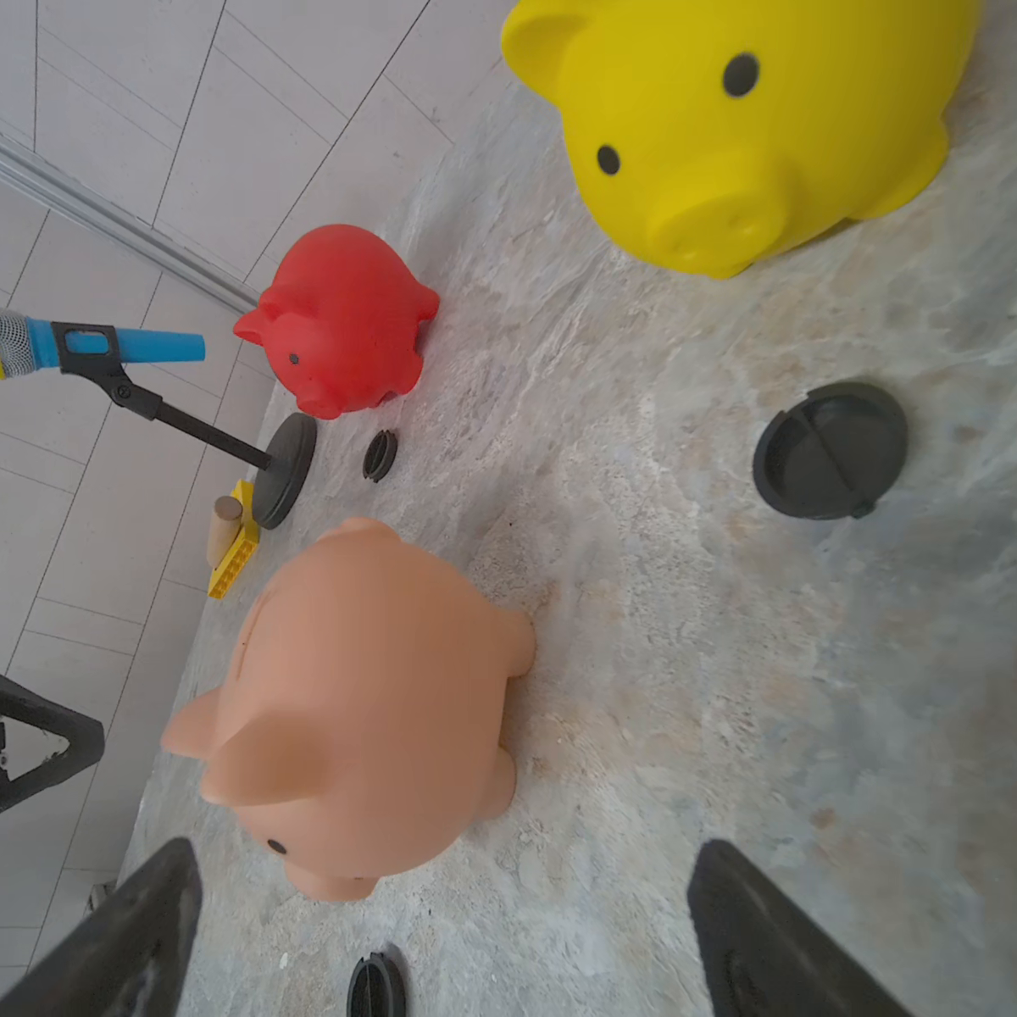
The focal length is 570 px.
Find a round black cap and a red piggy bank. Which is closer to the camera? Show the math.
Round black cap: pixel (828, 460), depth ≈ 15.8 cm
Red piggy bank: pixel (342, 312), depth ≈ 36.5 cm
Depths: 15.8 < 36.5
Closer to the camera: round black cap
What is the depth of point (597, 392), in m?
0.250
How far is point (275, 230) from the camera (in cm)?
71.0
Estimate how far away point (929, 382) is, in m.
0.149
